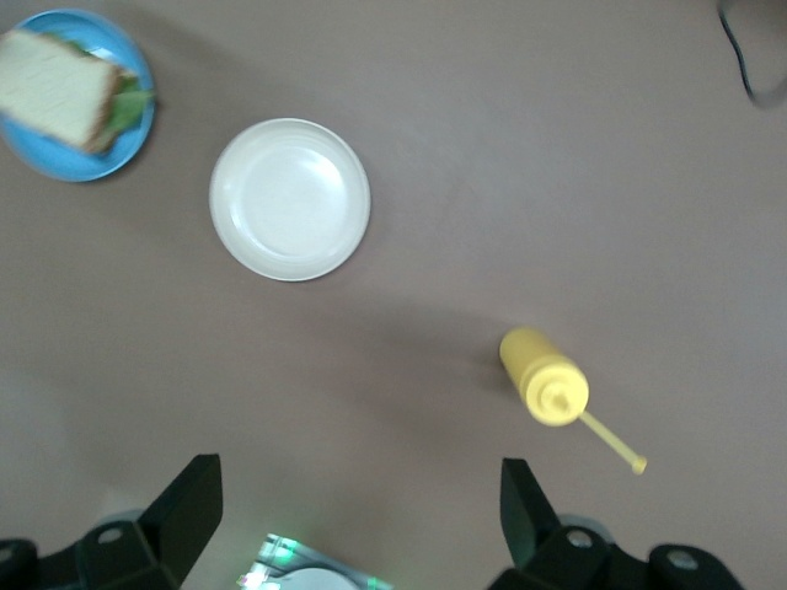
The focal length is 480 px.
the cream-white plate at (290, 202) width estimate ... 20.2 centimeters
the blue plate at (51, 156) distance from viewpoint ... 61.0 centimeters
